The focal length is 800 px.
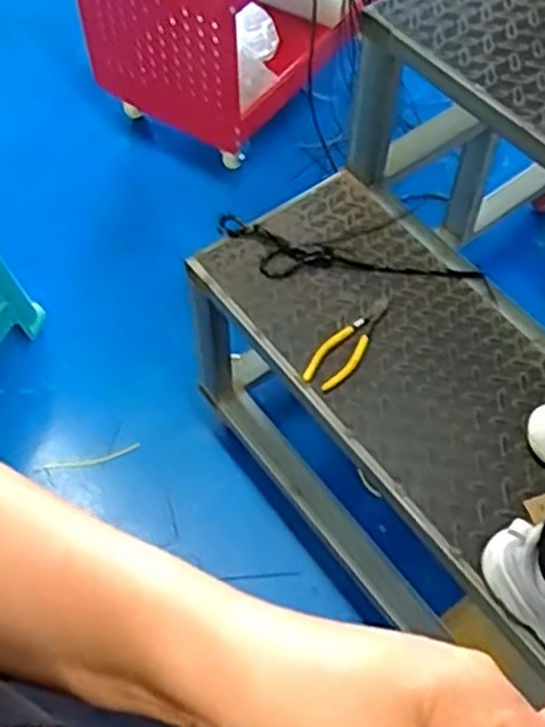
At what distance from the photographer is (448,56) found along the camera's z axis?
0.911 metres

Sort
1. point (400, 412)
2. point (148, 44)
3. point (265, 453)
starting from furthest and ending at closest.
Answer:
point (148, 44)
point (265, 453)
point (400, 412)

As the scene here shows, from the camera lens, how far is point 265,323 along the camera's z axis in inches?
41.55

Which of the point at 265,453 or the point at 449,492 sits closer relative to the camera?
the point at 449,492

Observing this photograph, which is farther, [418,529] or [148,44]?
[148,44]

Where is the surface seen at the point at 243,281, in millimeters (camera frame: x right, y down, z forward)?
(-39, -115, 1090)

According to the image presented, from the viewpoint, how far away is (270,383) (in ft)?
4.695

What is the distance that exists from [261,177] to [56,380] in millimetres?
652

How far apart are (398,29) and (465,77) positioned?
114 millimetres

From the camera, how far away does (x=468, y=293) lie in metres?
1.087

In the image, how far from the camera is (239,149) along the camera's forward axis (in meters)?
1.753

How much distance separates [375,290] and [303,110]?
851 millimetres

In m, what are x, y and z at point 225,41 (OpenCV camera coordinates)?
(-0.091, -0.621, 1.489)

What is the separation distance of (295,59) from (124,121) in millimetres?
426

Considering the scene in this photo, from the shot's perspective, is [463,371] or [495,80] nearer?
[495,80]

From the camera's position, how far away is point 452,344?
1052mm

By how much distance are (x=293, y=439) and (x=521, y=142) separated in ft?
2.377

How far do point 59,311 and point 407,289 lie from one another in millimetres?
925

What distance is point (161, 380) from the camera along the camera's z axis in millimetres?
1563

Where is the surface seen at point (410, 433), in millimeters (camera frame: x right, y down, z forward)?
(167, 82, 991)

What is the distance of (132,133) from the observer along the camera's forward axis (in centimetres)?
184.1

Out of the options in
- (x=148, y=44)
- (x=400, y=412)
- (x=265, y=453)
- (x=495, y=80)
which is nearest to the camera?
(x=495, y=80)

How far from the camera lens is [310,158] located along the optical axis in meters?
1.826
